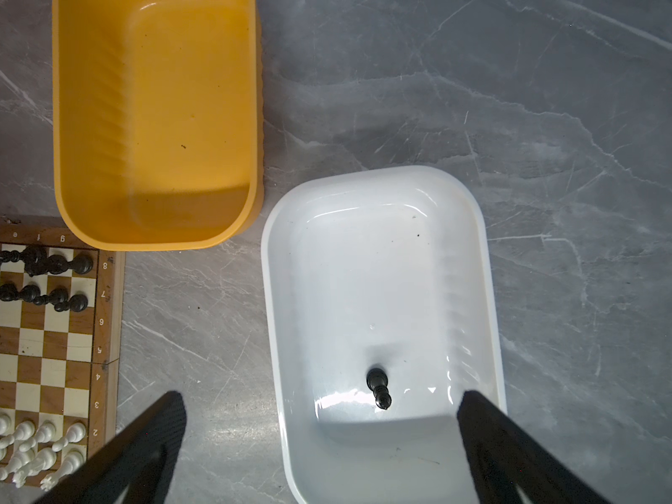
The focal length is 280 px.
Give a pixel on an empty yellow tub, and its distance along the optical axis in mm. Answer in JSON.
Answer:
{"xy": [154, 130], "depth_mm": 271}

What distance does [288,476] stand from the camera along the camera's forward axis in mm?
213

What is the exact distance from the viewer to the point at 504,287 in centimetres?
27.4

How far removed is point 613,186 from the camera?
27.1 cm

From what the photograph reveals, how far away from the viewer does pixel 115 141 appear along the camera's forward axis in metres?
0.260

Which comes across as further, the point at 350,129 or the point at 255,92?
the point at 350,129

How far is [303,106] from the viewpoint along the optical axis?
27.2 centimetres

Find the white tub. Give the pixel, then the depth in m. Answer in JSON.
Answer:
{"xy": [472, 305], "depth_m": 0.230}

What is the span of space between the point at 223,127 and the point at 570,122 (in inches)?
12.83

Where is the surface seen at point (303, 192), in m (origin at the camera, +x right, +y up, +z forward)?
(-0.025, 0.042, 0.209)

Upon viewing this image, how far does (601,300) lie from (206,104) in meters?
0.409

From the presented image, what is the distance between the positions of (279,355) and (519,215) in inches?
9.62

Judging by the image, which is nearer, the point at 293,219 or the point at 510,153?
the point at 293,219

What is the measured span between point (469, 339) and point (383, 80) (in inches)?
9.19

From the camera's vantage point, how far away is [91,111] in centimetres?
23.5

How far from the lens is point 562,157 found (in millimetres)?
271

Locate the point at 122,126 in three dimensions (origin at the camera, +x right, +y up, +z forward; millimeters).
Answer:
(-212, 116, 265)

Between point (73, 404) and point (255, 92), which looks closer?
point (255, 92)

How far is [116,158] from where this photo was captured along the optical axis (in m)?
0.261
